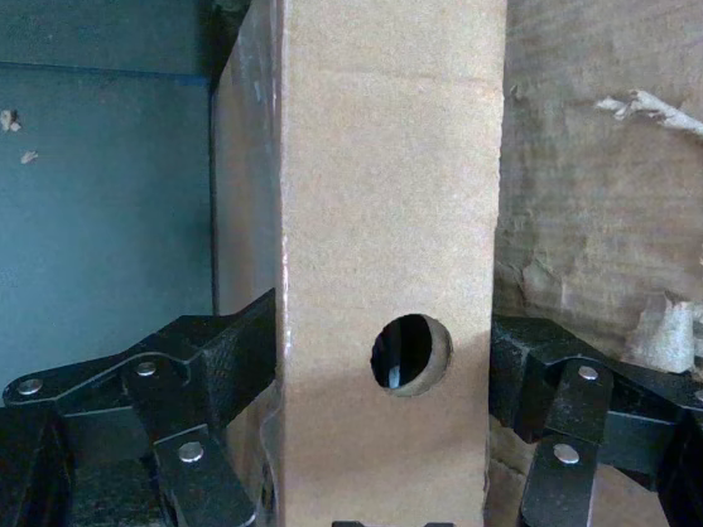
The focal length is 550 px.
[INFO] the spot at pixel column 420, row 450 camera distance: 0.126 m
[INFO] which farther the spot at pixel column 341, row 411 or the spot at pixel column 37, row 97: the spot at pixel column 37, row 97
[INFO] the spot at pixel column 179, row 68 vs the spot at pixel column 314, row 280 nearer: the spot at pixel column 314, row 280
